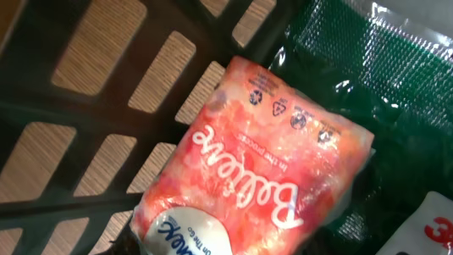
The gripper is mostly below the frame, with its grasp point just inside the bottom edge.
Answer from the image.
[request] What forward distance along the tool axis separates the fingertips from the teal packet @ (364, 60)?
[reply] 33 mm
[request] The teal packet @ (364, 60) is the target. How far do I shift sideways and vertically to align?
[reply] right: 49 mm / up: 59 mm
